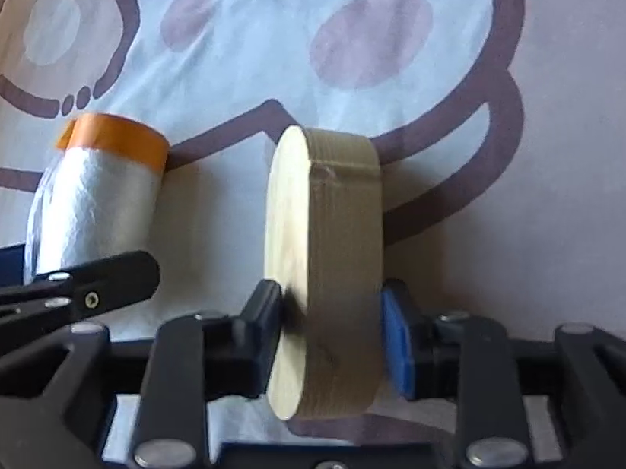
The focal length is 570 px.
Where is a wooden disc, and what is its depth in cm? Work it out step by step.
Pixel: (325, 193)
Endpoints: (322, 130), (324, 417)
Size in pixels = √((324 - 322)² + (417 - 130)²) = 287 px
Actual size ≈ 7.3 cm
Depth = focal length × actual size / size in pixels = 570 × 7.3 / 287 = 14.5 cm
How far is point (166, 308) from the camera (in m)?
0.220
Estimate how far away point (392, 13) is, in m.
0.215
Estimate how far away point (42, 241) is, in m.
0.192
